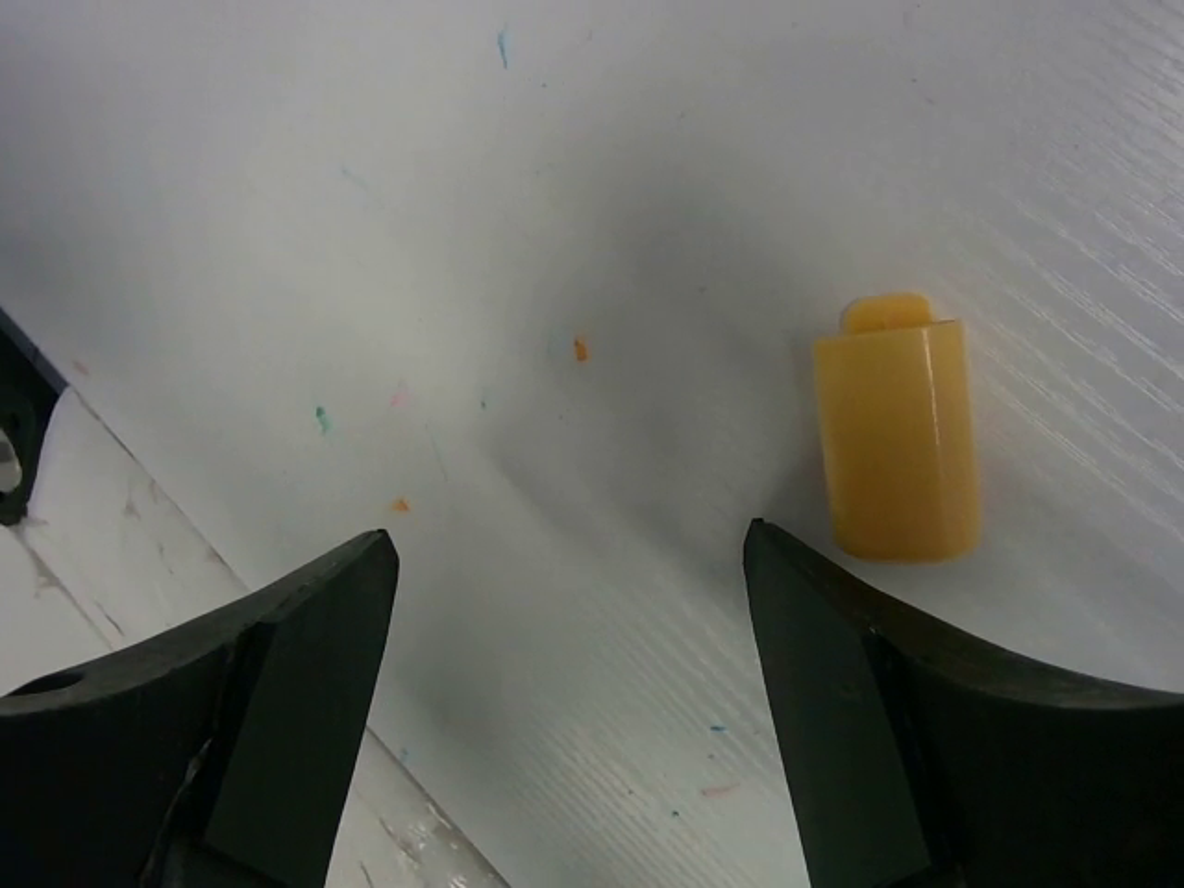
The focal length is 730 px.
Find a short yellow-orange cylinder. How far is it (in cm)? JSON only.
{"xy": [890, 378], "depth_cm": 11.7}
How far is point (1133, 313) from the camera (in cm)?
11.2
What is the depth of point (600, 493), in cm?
16.5
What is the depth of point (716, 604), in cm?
15.8
